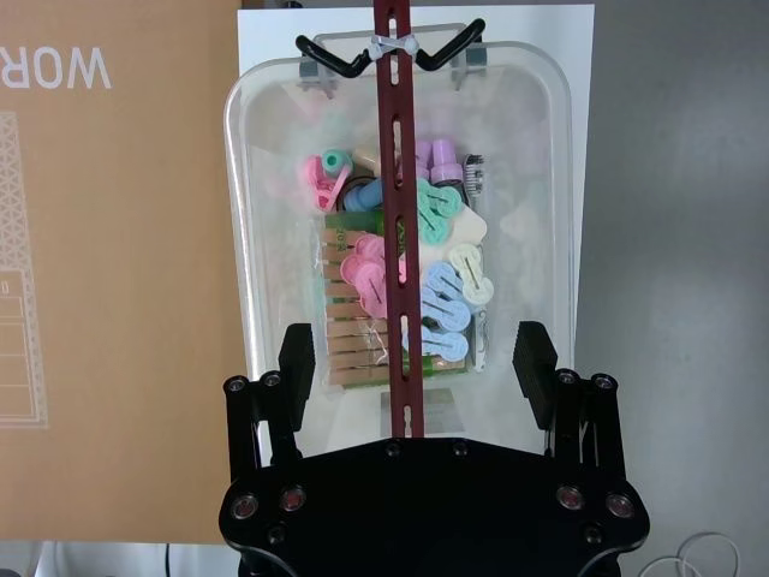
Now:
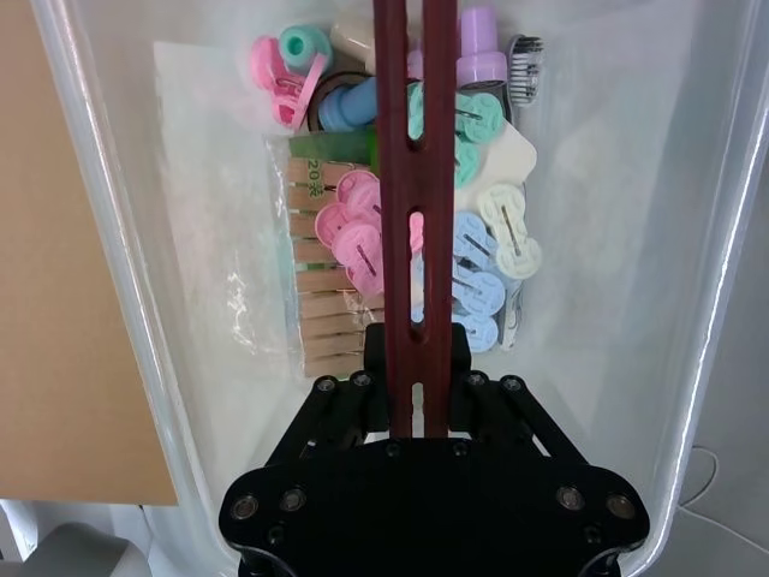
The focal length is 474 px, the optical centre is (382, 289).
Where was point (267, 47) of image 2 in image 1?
[314, 161]
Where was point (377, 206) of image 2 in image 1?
[381, 254]
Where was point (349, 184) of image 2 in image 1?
[363, 243]
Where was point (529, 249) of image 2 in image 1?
[484, 284]
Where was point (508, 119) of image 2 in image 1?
[467, 204]
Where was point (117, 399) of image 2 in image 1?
[174, 424]
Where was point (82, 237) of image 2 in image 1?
[170, 290]
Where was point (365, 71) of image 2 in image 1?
[373, 175]
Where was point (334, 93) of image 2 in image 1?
[354, 189]
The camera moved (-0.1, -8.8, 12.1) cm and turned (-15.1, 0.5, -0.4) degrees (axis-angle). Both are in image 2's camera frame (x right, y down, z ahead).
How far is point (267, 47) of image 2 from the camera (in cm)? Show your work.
Match in image 1: (314, 161)
Lens distortion: small
Corrected for the turn = (314, 161) rotated by (15.1, -0.5, 0.4) degrees = (303, 12)
Shift in x = 303 - 267 = 36 px
Pixels from centre = 303 - 382 = -79 px
Depth = (focal length * move right - pixels from centre * move ahead) / shift = (474 * (-0.1) - (-79) * 12.1) / 36 = (-47.4 - (-955.9)) / 36 = 908.5 / 36 = 25.2 cm
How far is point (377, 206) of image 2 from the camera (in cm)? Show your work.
Match in image 1: (381, 254)
Lens distortion: small
Corrected for the turn = (381, 254) rotated by (15.1, -0.5, 0.4) degrees = (377, 123)
Shift in y = 123 - 206 = -83 px
Pixels from centre = 123 - 289 = -166 px
Depth = (focal length * move down - pixels from centre * move ahead) / shift = (474 * (-8.8) - (-166) * 12.1) / (-83) = (-4171.2 - (-2008.6)) / (-83) = -2162.6 / (-83) = 26.1 cm
